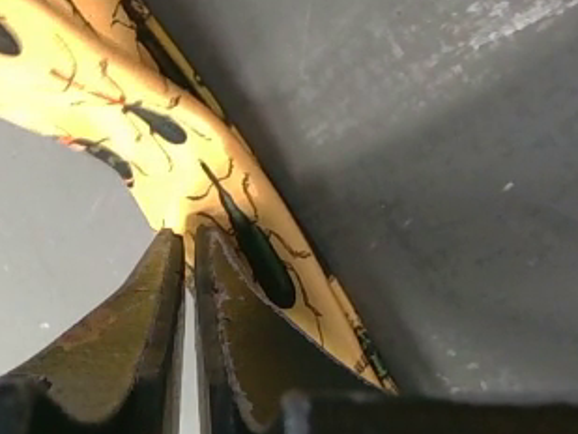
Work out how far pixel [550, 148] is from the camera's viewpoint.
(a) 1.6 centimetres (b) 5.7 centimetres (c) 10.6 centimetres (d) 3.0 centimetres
c
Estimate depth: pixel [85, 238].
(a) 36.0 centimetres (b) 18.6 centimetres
b
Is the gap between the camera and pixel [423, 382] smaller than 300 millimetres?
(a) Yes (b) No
a
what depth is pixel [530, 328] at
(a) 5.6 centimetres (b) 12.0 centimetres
b
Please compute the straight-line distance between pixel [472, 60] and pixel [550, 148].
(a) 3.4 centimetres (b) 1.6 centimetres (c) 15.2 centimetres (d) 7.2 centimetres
b
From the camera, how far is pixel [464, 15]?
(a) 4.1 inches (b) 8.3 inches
a
